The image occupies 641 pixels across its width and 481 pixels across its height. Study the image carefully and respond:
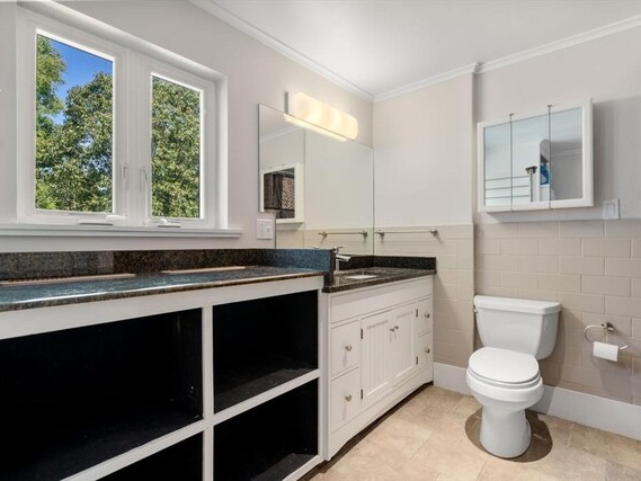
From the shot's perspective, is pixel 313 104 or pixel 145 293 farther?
pixel 313 104

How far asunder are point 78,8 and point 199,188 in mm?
865

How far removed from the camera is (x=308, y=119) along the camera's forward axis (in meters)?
2.28

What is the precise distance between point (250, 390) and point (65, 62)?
61.3 inches

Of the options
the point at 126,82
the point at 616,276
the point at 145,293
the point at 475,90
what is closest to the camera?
the point at 145,293

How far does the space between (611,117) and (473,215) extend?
0.91m

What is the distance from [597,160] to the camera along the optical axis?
195cm

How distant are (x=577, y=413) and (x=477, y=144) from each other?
5.86ft

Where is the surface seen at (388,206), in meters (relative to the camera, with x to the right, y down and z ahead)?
(0.55, -0.27, 2.77)

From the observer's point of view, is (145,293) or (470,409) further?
(470,409)

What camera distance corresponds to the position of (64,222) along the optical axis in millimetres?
1425

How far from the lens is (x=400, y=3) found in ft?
5.70

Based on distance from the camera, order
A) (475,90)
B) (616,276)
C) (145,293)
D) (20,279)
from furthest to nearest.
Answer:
(475,90) > (616,276) > (20,279) > (145,293)

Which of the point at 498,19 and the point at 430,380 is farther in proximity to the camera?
the point at 430,380

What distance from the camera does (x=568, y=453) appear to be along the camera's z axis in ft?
5.57

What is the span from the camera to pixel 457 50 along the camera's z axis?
7.09ft

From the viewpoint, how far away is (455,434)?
1866 millimetres

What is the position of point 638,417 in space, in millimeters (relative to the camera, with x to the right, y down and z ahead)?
(1727, 960, 1813)

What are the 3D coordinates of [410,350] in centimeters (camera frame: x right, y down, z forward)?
(59, 72, 223)

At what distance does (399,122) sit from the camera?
2721 millimetres

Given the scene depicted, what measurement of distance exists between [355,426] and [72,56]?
2148mm

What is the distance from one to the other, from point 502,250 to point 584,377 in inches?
34.1

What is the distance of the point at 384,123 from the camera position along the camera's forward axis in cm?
281
